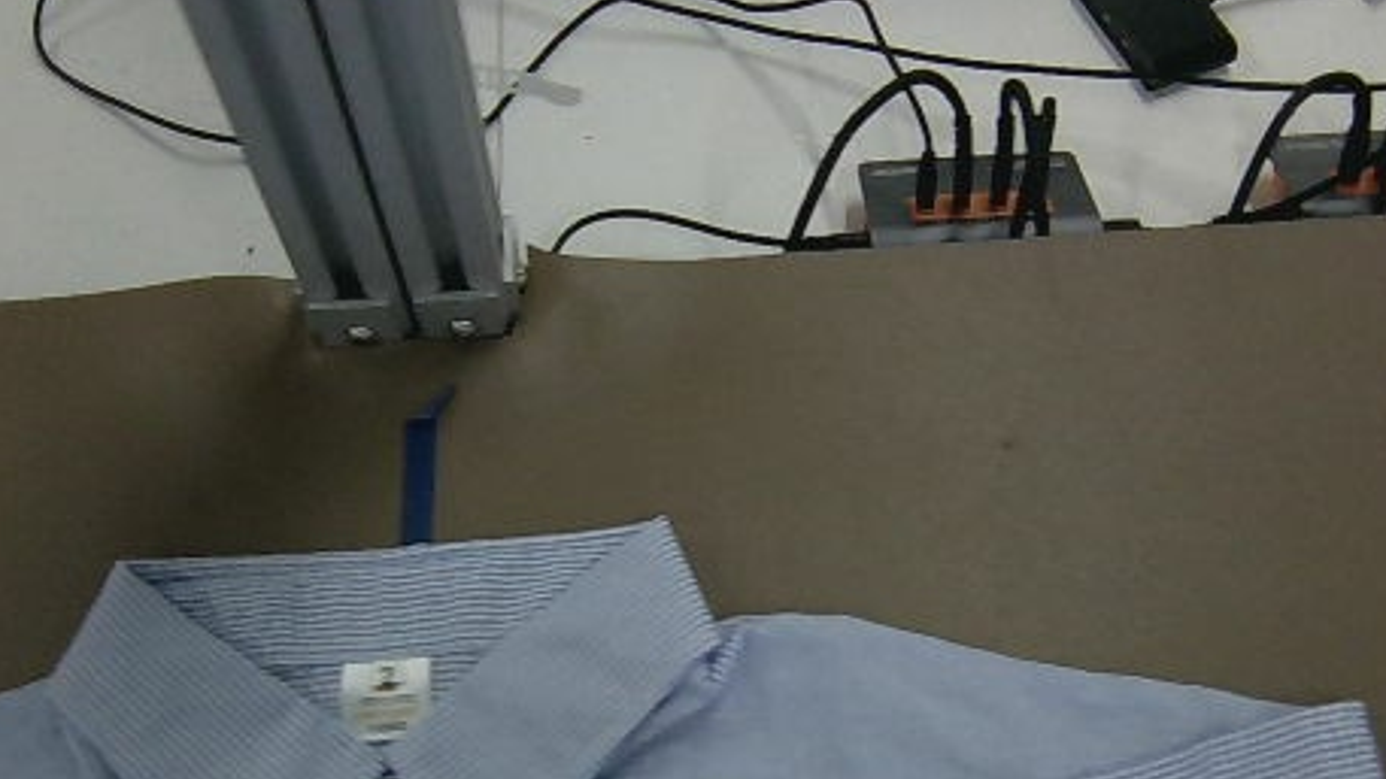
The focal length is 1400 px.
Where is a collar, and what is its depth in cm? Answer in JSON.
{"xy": [586, 625], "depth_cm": 41.3}
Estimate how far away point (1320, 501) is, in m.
0.430
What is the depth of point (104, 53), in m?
0.659
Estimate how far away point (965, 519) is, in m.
0.430
